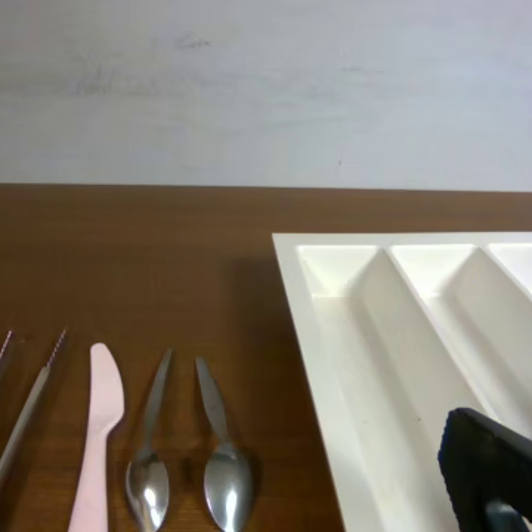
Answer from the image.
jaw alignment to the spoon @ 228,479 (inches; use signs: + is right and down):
(0.2, 5.6)
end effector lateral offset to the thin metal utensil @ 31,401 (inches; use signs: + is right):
-4.8
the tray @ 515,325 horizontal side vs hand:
right
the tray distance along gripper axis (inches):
8.9
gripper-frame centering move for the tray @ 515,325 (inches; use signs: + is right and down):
(8.6, 4.8)
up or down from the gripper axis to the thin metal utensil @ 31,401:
down
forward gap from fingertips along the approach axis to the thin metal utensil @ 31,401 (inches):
6.8
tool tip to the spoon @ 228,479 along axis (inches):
4.3
